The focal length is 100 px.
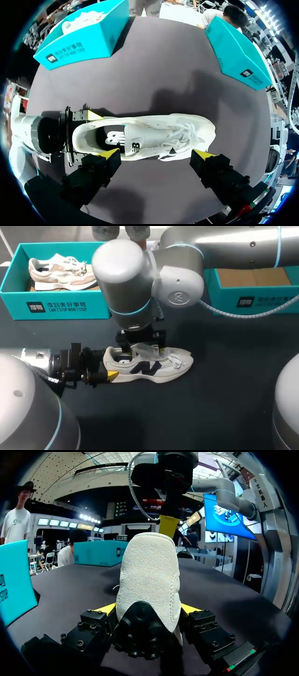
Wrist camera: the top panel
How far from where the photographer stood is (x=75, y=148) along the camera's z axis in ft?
0.315

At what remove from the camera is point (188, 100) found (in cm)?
26.0

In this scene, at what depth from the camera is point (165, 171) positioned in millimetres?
223

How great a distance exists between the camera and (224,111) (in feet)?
0.902

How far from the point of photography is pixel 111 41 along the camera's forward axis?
21.7cm

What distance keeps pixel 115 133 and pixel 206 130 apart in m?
0.189

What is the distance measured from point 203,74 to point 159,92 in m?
0.175

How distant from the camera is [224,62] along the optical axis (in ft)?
0.899

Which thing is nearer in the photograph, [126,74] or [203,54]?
[126,74]

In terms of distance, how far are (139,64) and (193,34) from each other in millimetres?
327

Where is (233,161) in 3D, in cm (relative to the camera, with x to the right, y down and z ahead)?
(29.3, 17.6, 25.5)

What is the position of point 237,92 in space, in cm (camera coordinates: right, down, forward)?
(34.4, -9.4, 30.2)

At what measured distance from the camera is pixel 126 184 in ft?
0.667

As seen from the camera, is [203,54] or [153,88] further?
[203,54]

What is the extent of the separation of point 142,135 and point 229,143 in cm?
30.9

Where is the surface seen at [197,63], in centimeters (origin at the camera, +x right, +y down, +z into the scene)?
(14.7, -18.1, 28.8)

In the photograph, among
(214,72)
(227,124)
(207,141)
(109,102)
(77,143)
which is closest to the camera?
(77,143)

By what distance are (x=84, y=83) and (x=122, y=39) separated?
209 millimetres

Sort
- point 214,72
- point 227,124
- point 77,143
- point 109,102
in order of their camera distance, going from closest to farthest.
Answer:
1. point 77,143
2. point 109,102
3. point 227,124
4. point 214,72

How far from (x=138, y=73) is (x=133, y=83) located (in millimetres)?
34

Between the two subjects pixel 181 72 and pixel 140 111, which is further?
pixel 181 72

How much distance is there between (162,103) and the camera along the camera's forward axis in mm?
249

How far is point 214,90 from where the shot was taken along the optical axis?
0.919ft
